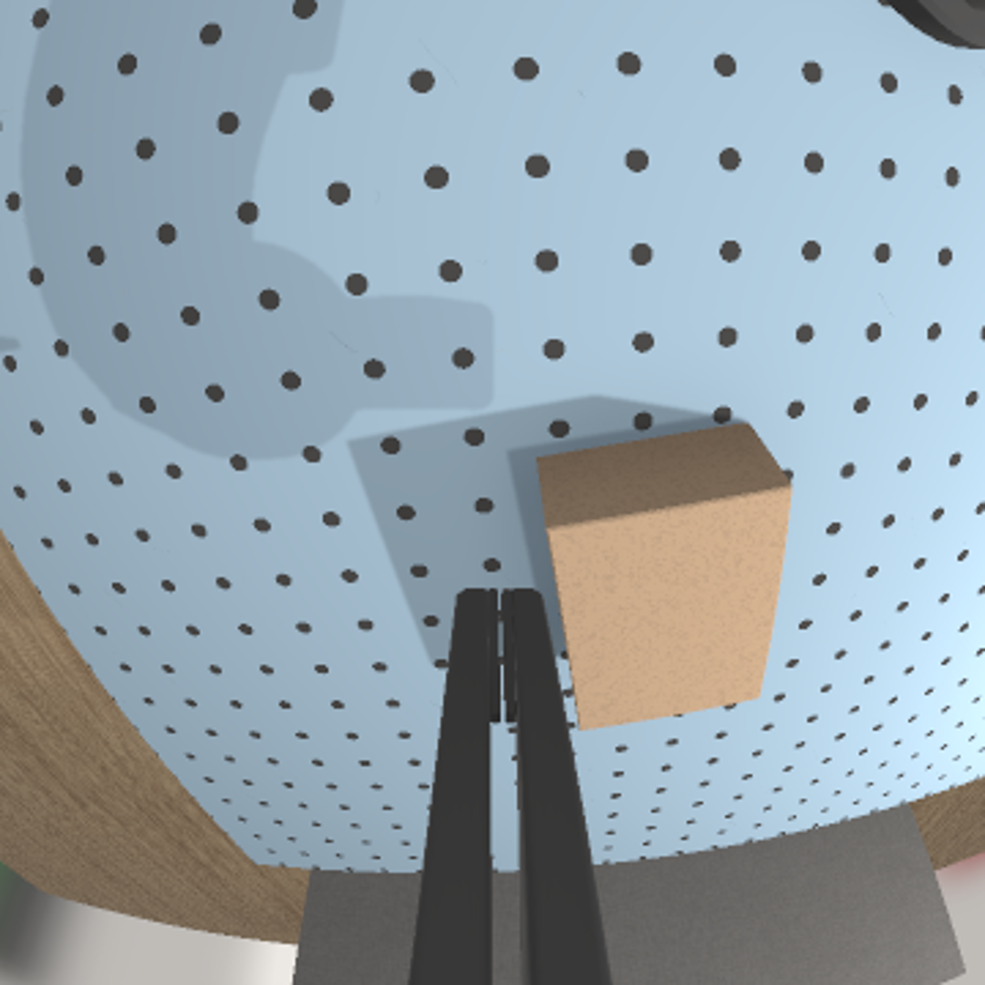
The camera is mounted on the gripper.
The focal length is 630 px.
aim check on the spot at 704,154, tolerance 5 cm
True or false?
false
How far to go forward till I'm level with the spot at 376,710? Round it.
9 cm ahead.
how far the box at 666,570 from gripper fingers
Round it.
Approximately 10 cm.
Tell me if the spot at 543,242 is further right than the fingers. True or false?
true
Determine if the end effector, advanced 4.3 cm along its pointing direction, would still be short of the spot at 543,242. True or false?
true
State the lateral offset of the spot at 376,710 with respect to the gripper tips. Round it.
Just about 6 cm to the left.
